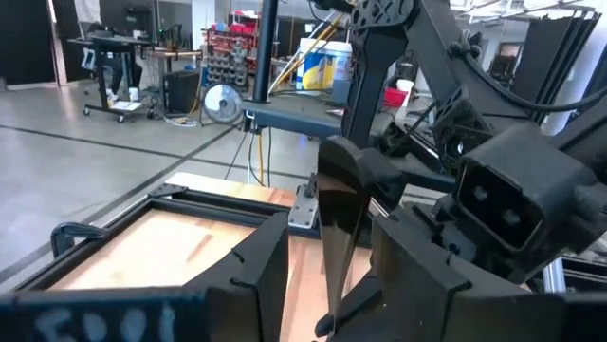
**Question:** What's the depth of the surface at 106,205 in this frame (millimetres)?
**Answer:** Approx. 2100 mm

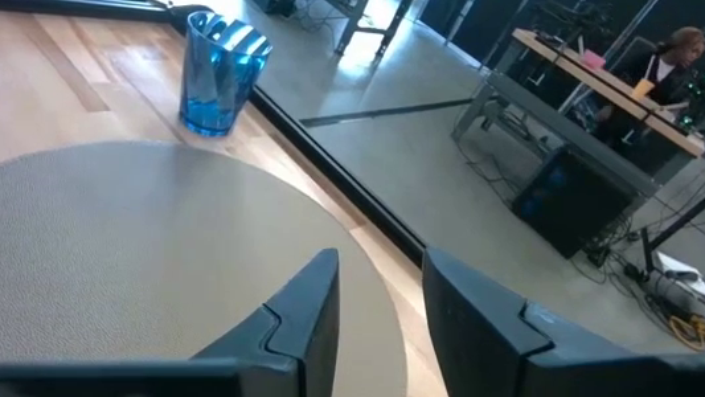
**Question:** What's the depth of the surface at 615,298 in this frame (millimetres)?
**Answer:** Approx. 2395 mm

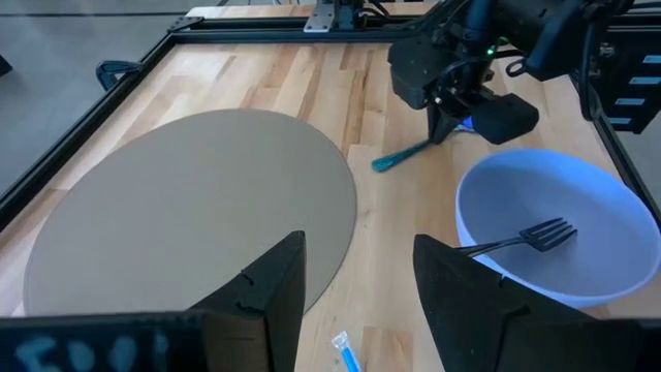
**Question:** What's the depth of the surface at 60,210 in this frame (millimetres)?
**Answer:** Approx. 416 mm

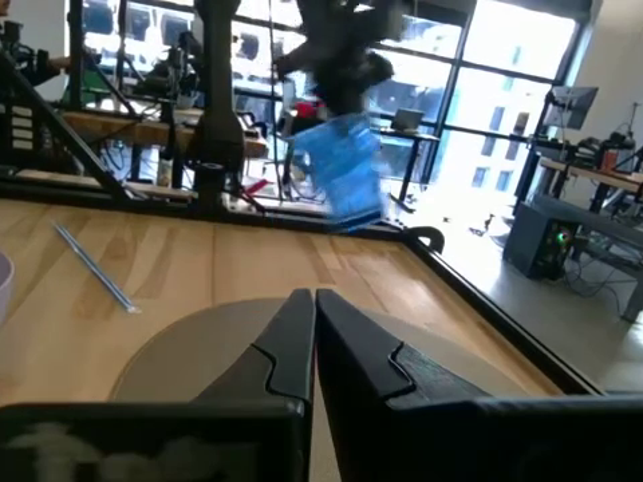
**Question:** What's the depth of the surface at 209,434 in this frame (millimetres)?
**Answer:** Approx. 33 mm

